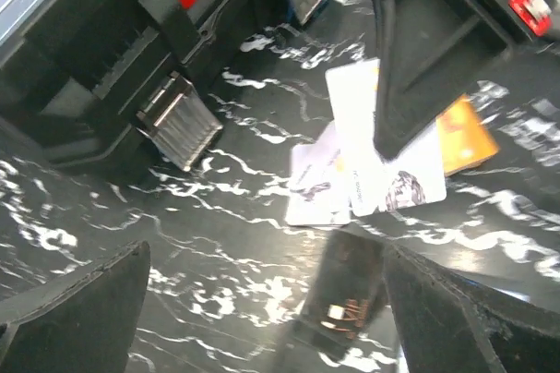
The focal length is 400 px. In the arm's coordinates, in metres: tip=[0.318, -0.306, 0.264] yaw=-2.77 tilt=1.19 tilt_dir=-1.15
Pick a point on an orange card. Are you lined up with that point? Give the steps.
Orange card: pixel (469, 148)
Going straight down, the gripper lands at: (297, 300)
Gap right in the picture ≈ 0.164 m
Gap up in the picture ≈ 0.135 m
Picture right, in the arm's axes = (cos(yaw), sin(yaw)) = (cos(-2.77), sin(-2.77)) = (-0.932, -0.363)
Picture up, in the arm's axes = (-sin(yaw), cos(yaw)) = (0.363, -0.932)
Move = gap right × picture right + gap up × picture up = 0.164 × (-0.932, -0.363) + 0.135 × (0.363, -0.932) = (-0.104, -0.185) m
Goal = tip + move = (0.318, -0.306) + (-0.104, -0.185) = (0.214, -0.491) m
Length of the move = √((-0.104)² + (-0.185)²) = 0.212 m
Lined up (within 0.02 m)? 0.212 ≥ 0.02, so no
